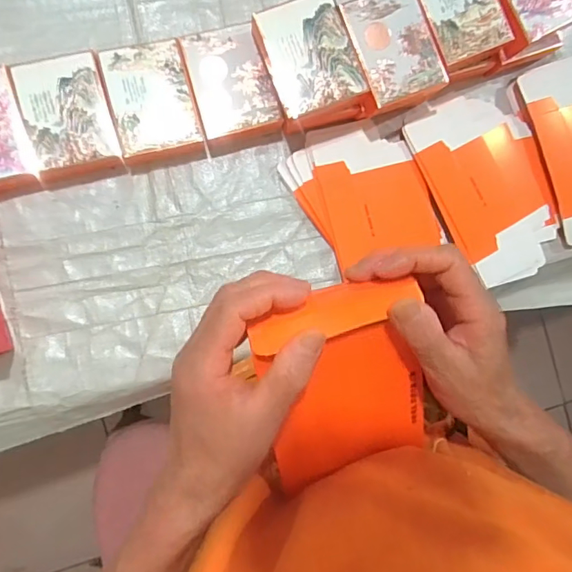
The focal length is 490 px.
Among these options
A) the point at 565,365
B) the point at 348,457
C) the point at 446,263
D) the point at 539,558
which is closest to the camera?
the point at 539,558

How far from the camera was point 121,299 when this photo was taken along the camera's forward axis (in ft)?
2.073

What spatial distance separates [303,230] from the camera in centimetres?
66.2

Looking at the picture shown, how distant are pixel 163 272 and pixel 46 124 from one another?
0.725 feet

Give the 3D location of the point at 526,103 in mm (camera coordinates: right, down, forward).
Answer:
(340, -258, 671)

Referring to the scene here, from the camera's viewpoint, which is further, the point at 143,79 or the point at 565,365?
the point at 565,365

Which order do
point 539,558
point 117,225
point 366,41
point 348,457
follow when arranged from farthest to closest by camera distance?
point 117,225, point 366,41, point 348,457, point 539,558

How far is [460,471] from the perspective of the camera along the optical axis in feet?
0.900

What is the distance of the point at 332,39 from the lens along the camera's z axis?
553mm

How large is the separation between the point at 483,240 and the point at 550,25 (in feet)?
0.934

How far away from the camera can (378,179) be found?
656 mm

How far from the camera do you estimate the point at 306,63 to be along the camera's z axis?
0.564 m

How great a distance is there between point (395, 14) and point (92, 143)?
1.290 feet

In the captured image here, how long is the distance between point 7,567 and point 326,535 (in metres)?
1.377

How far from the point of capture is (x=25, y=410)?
0.623 metres

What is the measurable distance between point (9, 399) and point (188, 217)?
308 mm

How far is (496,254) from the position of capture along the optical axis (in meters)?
0.676

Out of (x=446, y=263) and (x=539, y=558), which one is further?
(x=446, y=263)

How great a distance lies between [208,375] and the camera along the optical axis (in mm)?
245

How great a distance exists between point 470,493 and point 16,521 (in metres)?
1.361

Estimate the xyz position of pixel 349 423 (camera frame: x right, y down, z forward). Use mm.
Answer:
(40, 84, 312)

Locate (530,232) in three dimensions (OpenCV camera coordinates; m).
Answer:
(0.343, -0.075, 0.679)

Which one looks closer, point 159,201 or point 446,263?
point 446,263
